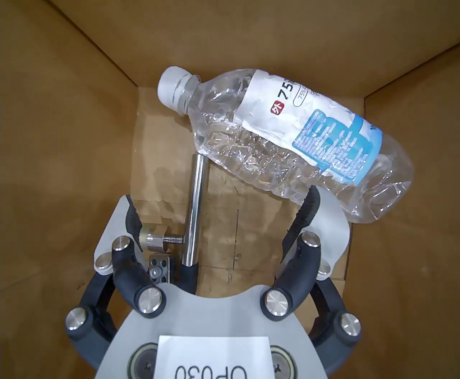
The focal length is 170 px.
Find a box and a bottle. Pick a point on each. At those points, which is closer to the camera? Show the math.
Box: at (54, 108), depth ≈ 10.2 cm
Bottle: at (230, 144), depth ≈ 13.2 cm
Depths: 10.2 < 13.2
Closer: box
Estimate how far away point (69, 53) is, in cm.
10.4
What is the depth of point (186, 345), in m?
0.052
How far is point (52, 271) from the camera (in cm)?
11.9
